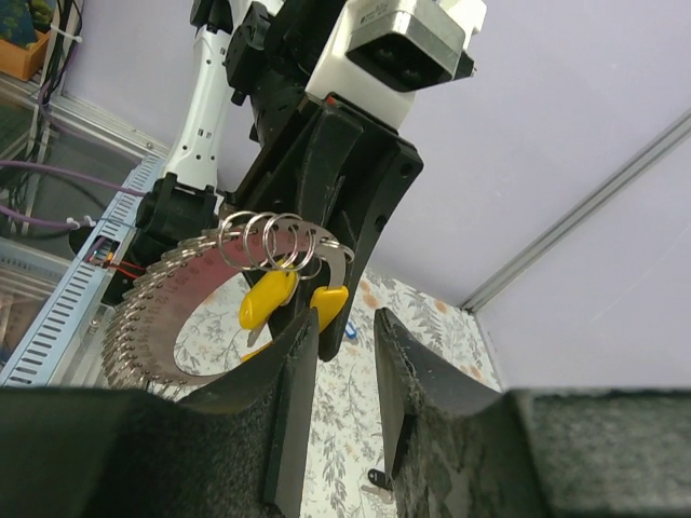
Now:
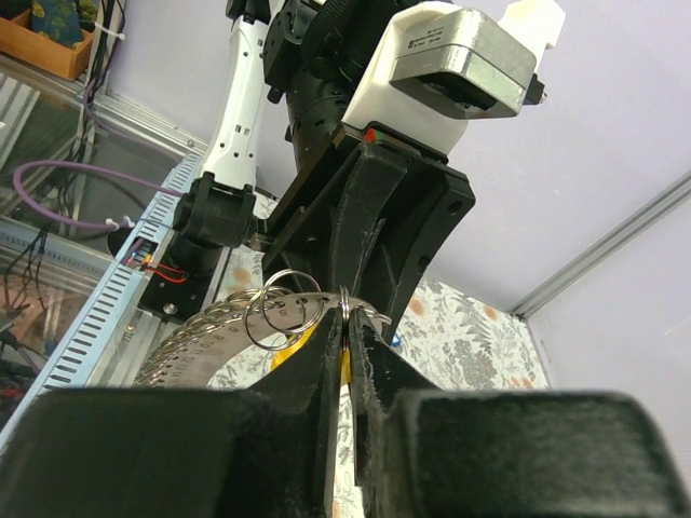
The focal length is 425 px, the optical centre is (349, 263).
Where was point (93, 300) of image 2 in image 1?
[56, 296]
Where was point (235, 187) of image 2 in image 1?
[197, 187]
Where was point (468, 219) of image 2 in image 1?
[418, 219]
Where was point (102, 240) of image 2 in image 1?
[62, 239]
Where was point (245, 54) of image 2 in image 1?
[208, 61]
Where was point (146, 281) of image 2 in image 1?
[109, 277]
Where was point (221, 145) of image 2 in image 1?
[184, 147]
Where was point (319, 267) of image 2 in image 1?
hidden
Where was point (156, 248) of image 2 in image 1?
[117, 247]
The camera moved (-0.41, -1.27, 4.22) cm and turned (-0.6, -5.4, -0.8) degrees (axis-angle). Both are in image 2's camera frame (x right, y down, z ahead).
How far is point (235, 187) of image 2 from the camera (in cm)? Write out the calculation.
In image 1: (197, 187)
Lens distortion: small
With the camera's turn undone = (197, 187) rotated by (0.6, 5.4, 0.8) degrees = (242, 183)
Shift in x = 242 - 235 = 7 px, too small to triangulate
Depth ~ 48.5 cm
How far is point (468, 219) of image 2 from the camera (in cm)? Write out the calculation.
In image 1: (418, 219)
Lens distortion: small
With the camera's turn undone = (418, 219) rotated by (0.6, 5.4, 0.8) degrees = (461, 215)
Shift in x = 461 - 468 = -7 px, too small to triangulate
Depth ~ 89.2 cm
